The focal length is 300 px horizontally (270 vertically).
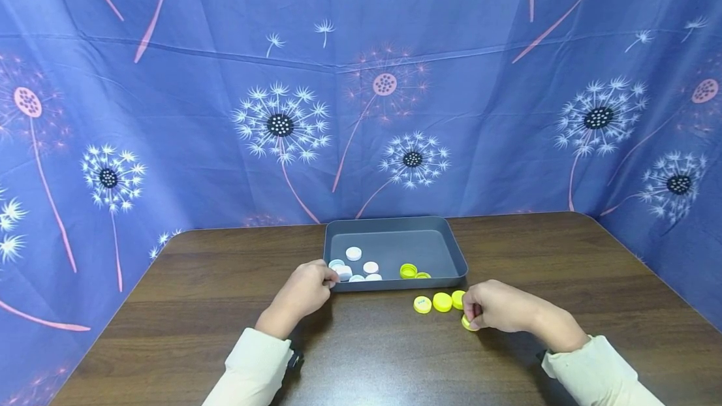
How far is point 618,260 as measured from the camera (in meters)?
0.631

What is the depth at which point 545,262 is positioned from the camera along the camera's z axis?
629 mm

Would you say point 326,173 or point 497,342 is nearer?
point 497,342

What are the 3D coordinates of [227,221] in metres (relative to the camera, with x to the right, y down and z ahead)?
(-0.322, 0.049, 0.730)

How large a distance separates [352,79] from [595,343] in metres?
0.530

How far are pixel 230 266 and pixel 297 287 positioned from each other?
0.254m

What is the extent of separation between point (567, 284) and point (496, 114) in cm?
37.5

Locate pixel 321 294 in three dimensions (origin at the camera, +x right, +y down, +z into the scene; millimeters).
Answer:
(-61, 157, 474)

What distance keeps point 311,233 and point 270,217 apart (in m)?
0.107

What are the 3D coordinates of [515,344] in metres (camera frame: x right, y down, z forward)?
(0.238, 0.242, 0.481)

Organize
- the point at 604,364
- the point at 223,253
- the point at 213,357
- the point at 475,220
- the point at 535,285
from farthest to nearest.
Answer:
1. the point at 475,220
2. the point at 223,253
3. the point at 535,285
4. the point at 213,357
5. the point at 604,364

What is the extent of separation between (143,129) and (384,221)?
0.545 meters

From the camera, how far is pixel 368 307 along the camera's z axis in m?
0.550

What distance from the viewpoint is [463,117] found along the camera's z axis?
570 mm

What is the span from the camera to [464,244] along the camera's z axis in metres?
0.666

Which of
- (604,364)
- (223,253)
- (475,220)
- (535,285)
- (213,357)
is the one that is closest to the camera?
(604,364)

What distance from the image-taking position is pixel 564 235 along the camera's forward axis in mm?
691

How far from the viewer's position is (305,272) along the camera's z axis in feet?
1.573

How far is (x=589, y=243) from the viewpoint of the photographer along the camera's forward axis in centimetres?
67.1

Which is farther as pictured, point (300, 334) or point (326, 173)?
point (326, 173)

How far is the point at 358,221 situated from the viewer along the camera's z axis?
2.452 feet

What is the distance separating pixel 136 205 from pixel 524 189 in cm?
85.0

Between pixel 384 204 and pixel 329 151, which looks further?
pixel 384 204
